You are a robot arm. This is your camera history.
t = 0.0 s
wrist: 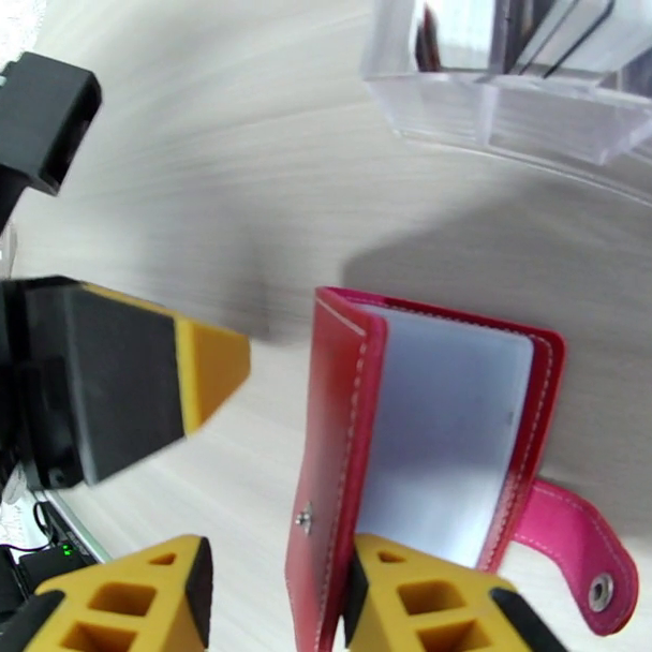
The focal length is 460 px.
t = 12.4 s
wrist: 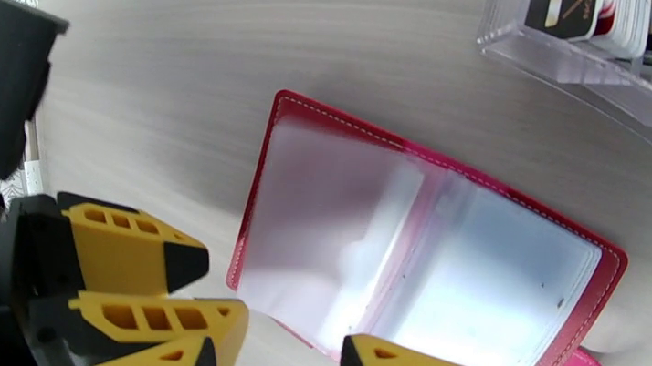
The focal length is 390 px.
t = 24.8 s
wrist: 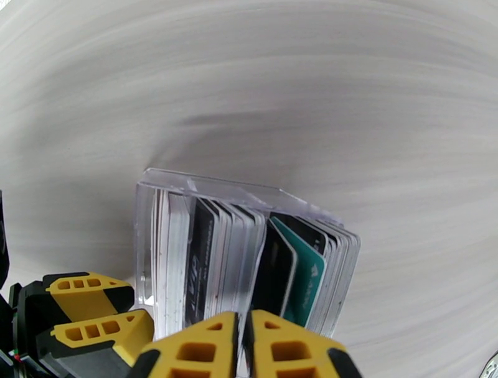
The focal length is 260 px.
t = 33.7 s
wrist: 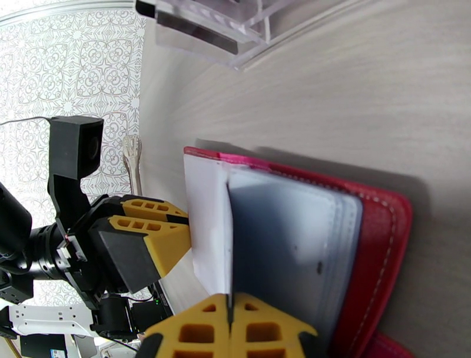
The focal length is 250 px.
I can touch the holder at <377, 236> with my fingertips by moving 0.032 m to the right, 0.050 m up and 0.018 m back.
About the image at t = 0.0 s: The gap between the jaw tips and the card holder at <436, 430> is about 0.051 m.
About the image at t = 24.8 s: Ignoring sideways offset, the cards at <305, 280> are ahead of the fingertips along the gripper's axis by 0.009 m.
